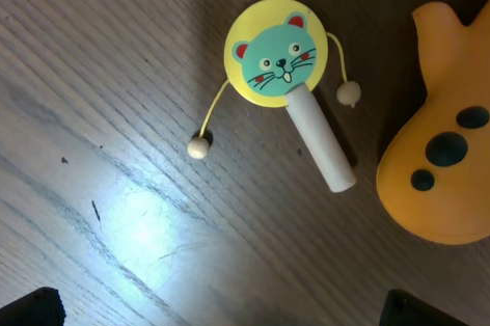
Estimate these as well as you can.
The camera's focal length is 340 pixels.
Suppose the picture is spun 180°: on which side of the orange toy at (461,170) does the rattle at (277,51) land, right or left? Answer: right
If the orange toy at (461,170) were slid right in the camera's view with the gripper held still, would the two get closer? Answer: no
